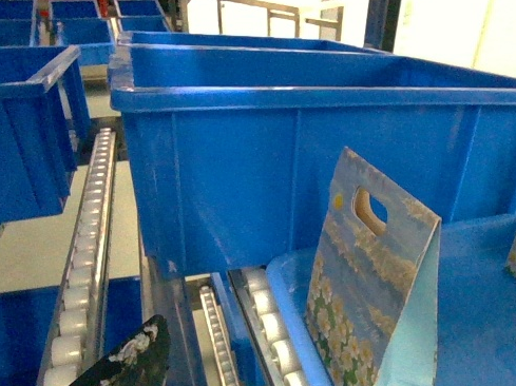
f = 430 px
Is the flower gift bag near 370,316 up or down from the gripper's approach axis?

down

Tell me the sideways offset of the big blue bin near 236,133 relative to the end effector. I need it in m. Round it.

left by 0.07 m

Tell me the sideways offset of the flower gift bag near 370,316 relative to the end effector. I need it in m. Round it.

right by 0.03 m

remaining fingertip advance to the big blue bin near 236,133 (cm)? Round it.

26 cm

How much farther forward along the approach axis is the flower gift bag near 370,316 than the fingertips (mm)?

121 mm

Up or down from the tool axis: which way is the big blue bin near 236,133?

down

